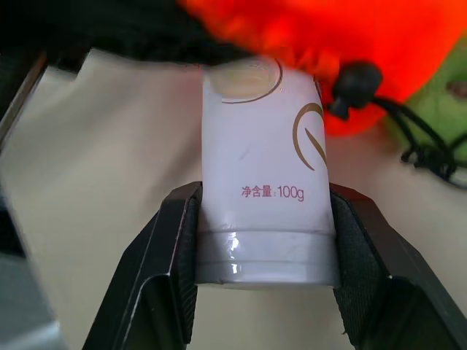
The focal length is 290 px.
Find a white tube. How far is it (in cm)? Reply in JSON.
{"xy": [266, 231], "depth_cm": 7.2}
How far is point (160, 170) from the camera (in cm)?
15.8
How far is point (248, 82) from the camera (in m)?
0.09
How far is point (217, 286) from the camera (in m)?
0.08
